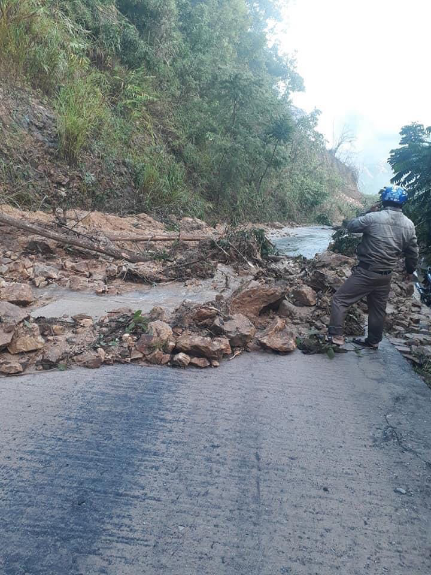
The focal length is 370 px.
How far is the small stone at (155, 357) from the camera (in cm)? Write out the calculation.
Endpoints: (146, 357), (163, 357)
True span ≈ 14.2 cm
Span in the image = 163 - 146 = 17 px
Distance from the camera = focal length · true span / span in the image = 370 · 14.2 / 17 = 309.1 cm
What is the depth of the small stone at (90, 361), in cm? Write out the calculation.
Endpoints: (80, 360), (102, 360)
True span ≈ 18.1 cm
Span in the image = 102 - 80 = 22 px
Distance from the camera = focal length · true span / span in the image = 370 · 18.1 / 22 = 304.4 cm
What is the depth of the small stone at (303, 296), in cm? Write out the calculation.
Endpoints: (289, 296), (316, 296)
True span ≈ 34.8 cm
Span in the image = 316 - 289 = 27 px
Distance from the camera = focal length · true span / span in the image = 370 · 34.8 / 27 = 476.9 cm
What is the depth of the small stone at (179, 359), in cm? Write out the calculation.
Endpoints: (171, 360), (190, 360)
True span ≈ 15.9 cm
Span in the image = 190 - 171 = 19 px
Distance from the camera = focal length · true span / span in the image = 370 · 15.9 / 19 = 309.6 cm
